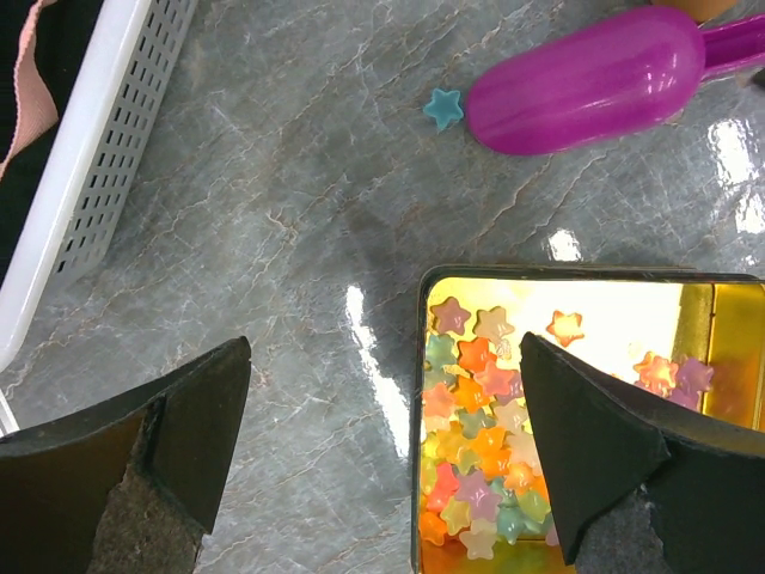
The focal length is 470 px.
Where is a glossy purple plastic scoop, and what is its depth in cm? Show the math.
Location: (614, 78)
Opposite edges: (598, 24), (639, 130)
Size in the image = √((639 - 598)² + (130 - 24)²) = 114 px
Actual size ≈ 5.6 cm
Distance = focal length × actual size / size in the image = 470 × 5.6 / 114 = 23.1 cm
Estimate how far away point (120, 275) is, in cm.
27.6
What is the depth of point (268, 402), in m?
0.28
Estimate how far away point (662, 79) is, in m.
0.22
